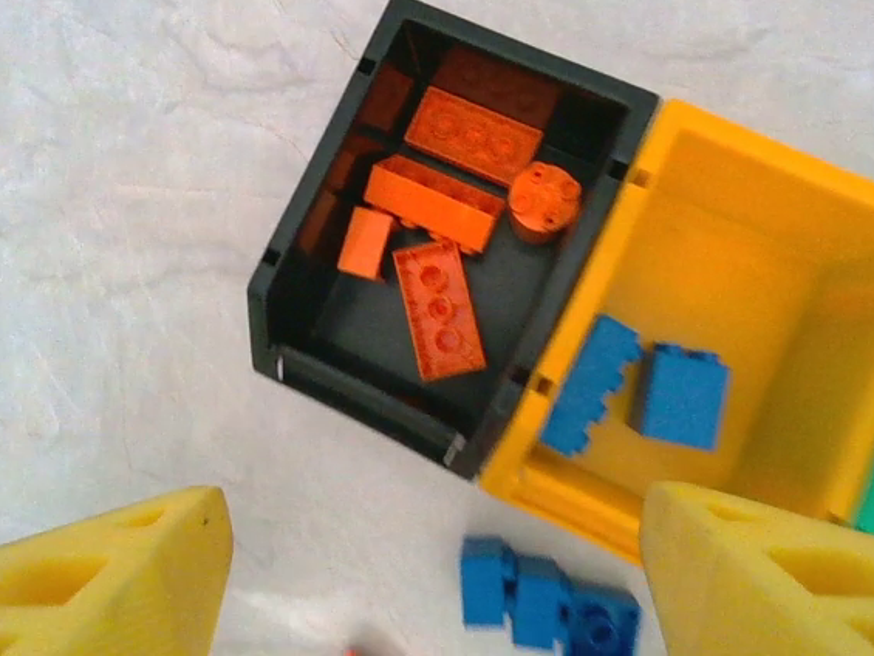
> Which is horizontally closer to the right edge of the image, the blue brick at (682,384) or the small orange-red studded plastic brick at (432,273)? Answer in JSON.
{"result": "the blue brick"}
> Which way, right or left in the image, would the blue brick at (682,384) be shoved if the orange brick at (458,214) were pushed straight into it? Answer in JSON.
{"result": "right"}
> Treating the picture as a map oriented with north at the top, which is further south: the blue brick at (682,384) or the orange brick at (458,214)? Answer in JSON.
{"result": "the blue brick"}
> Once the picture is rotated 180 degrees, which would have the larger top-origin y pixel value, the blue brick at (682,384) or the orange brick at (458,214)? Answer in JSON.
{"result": "the orange brick"}
